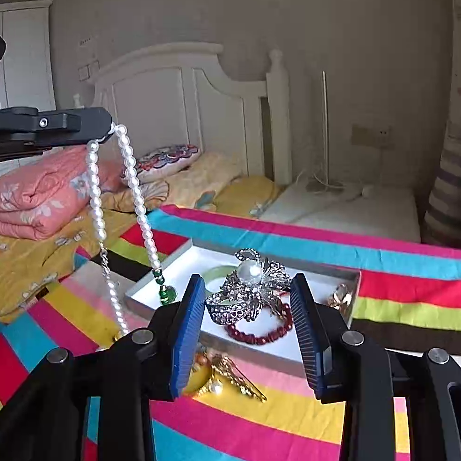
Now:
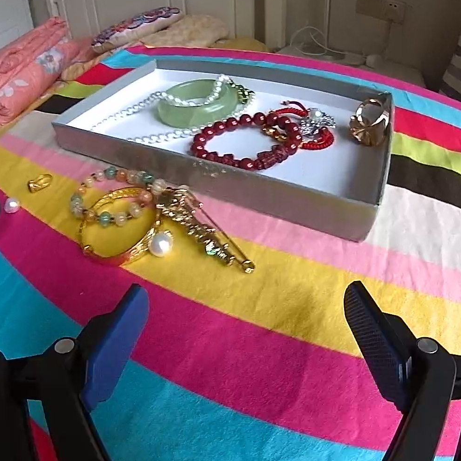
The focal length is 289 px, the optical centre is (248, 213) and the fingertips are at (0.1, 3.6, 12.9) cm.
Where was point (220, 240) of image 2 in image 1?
[248, 385]
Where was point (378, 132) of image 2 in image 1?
[344, 308]
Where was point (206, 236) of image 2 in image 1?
[240, 384]
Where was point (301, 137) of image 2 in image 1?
[294, 318]
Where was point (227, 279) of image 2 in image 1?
[252, 405]
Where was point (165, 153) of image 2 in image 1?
[213, 336]
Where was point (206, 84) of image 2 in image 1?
[232, 270]
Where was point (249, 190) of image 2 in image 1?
[263, 358]
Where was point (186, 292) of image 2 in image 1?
[231, 412]
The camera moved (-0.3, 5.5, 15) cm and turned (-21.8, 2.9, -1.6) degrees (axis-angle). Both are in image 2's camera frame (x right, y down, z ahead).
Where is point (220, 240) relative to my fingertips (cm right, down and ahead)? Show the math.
Same point in image 1: (248, 385)
Lens distortion: too large to triangulate
Depth ~ 16.7 cm
Right of the camera = (x - centre x) * depth / focal length = (220 - 248) * 16.7 / 289 = -1.6 cm
Down from the camera = (y - centre y) * depth / focal length = (240 - 213) * 16.7 / 289 = 1.6 cm
Offset = (right, down, depth) - fingertips = (-1.6, 1.6, 16.7) - (0.1, 3.6, 12.9) = (-1.7, -2.0, 3.8) cm
Would closing now pinch that exact spot? no
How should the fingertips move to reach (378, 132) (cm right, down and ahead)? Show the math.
Same point in image 1: (344, 308)
Lens distortion: too large to triangulate
Depth ~ 20.7 cm
Right of the camera ~ 10.4 cm
Down from the camera ~ -6.4 cm
Offset = (right, down, depth) - fingertips = (10.4, -6.4, 20.7) - (0.1, 3.6, 12.9) = (10.3, -10.0, 7.8) cm
Would closing now pinch that exact spot? no
